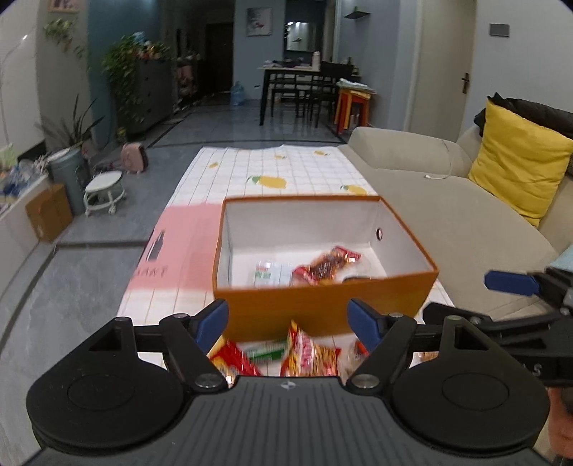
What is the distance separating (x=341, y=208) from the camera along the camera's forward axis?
1.606 feet

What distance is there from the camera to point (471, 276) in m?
0.49

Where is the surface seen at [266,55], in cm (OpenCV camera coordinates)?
(-41.1, -342.4, 409.8)

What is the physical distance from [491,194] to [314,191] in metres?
0.76

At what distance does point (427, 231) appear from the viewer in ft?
2.04

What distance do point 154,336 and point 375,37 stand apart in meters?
3.34

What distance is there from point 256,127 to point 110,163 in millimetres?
1809

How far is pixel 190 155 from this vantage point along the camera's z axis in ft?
7.12

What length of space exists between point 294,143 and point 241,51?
3.03 meters

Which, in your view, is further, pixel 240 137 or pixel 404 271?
pixel 240 137

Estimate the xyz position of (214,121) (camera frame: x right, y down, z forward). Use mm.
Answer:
(-1020, -1636, 3334)

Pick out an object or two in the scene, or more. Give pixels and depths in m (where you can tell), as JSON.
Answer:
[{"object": "red snack packet", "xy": [326, 267], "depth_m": 0.469}, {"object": "yellow cushion", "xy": [516, 165]}, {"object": "open orange box", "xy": [394, 297], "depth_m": 0.332}, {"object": "beige sofa", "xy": [447, 200], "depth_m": 0.761}, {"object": "white-and-green packet", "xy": [269, 274], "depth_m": 0.459}, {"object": "stool", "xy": [104, 193]}]

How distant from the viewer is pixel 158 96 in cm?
286.4

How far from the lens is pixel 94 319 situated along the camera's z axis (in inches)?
30.55

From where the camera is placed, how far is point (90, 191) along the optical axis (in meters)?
1.23

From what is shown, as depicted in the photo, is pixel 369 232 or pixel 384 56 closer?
pixel 369 232

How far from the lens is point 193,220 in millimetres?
589
